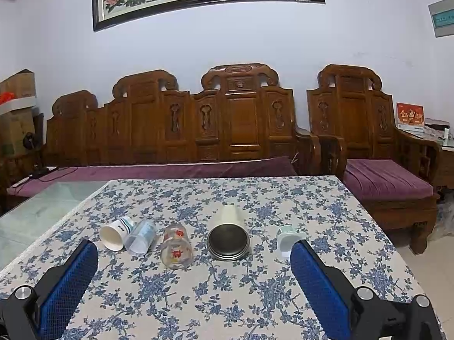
Compare the depth of the white paper cup near column 116, row 233 and the small green-white cup near column 288, row 240; which is closer to the camera? Reply in plain English. From the camera's viewpoint, the closer of the white paper cup near column 116, row 233 and the small green-white cup near column 288, row 240 is the small green-white cup.
The cream steel tumbler near column 228, row 233 — depth? Reply in plain English. In this image, the depth of the cream steel tumbler near column 228, row 233 is roughly 48.5 centimeters.
Any idea how wide the white paper cup near column 116, row 233 is? Reply in plain English. Measured across, the white paper cup near column 116, row 233 comes to 6.3 centimeters.
